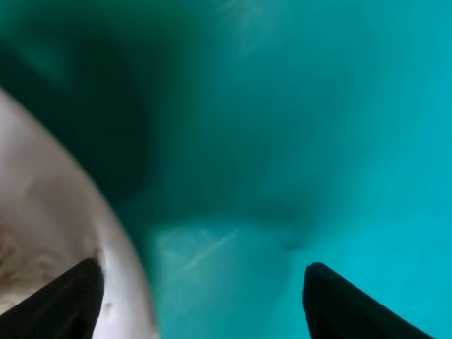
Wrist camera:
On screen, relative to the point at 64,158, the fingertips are lower.
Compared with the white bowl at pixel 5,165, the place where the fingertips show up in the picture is lower.
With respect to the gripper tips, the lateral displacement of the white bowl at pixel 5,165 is 5.0 cm left.
